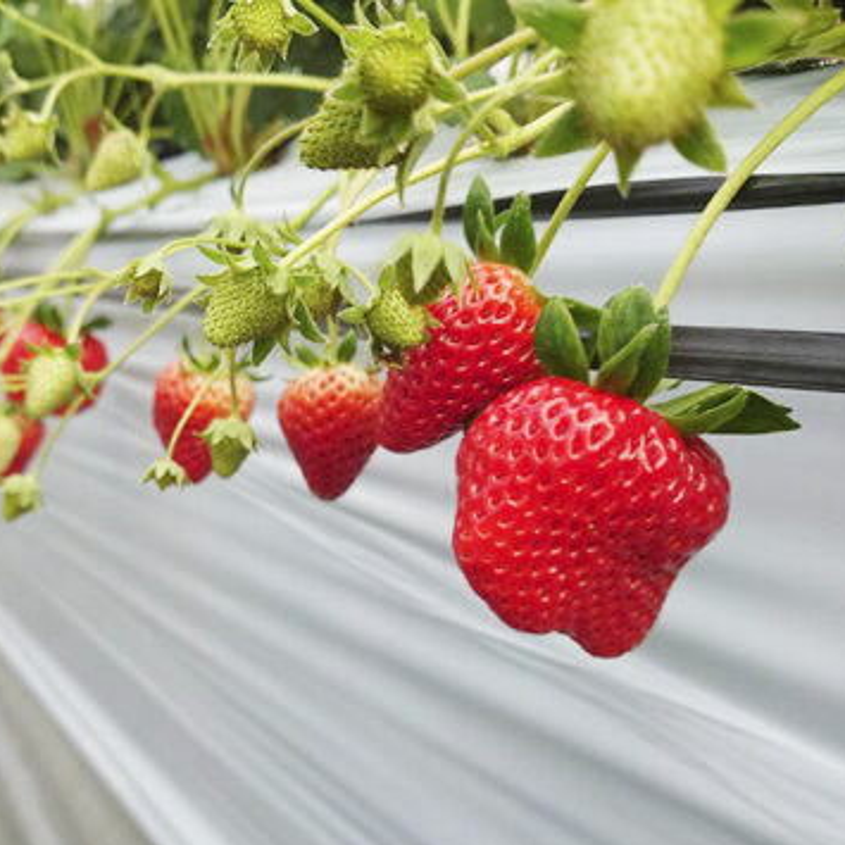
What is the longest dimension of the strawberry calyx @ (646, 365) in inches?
1.9
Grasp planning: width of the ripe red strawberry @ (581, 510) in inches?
1.8
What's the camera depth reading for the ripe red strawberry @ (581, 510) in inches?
11.1
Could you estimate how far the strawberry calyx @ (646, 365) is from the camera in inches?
10.8
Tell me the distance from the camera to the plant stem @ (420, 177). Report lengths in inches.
11.7
